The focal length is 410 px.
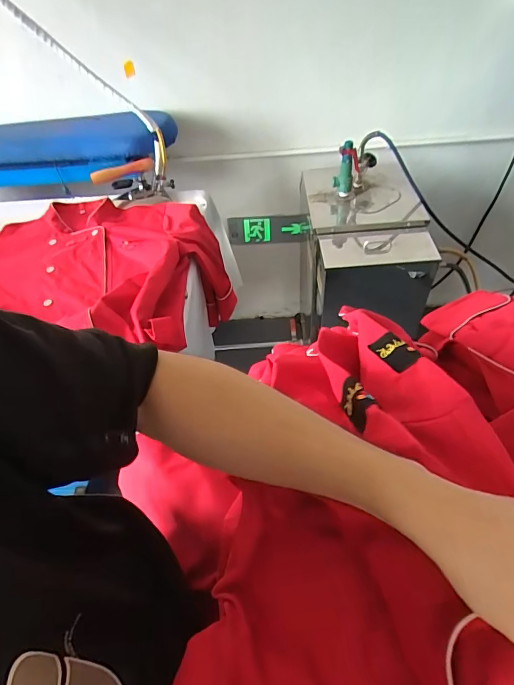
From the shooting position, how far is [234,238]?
1.67 meters

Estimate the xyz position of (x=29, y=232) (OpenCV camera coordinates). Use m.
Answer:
(-0.573, -0.279, 1.029)

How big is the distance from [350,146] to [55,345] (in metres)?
1.00

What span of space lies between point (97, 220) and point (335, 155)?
79.2 cm

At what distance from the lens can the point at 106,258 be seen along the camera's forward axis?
1.01m

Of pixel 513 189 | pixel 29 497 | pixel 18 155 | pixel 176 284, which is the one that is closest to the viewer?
pixel 29 497

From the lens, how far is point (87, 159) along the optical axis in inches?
46.22

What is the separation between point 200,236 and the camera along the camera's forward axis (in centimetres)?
103.8

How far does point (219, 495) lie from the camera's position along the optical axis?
0.39m

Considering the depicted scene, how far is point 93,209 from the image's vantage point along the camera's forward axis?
1.10 meters

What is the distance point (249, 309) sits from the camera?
1927 mm

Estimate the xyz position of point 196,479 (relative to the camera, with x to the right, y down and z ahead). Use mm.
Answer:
(-60, 138, 409)

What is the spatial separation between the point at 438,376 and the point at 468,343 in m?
0.27

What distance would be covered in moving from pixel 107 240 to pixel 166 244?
173 mm

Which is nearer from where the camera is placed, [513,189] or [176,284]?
[176,284]

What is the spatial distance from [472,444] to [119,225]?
969mm

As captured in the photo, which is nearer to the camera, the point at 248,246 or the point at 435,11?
the point at 435,11

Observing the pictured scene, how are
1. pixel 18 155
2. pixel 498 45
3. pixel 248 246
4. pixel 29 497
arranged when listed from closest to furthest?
pixel 29 497
pixel 498 45
pixel 18 155
pixel 248 246

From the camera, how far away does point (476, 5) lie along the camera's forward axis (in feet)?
3.10

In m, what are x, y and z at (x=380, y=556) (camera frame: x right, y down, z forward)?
(0.087, 0.151, 0.287)

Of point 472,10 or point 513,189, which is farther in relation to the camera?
point 513,189

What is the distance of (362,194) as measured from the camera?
1.16m

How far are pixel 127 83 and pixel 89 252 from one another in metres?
0.61
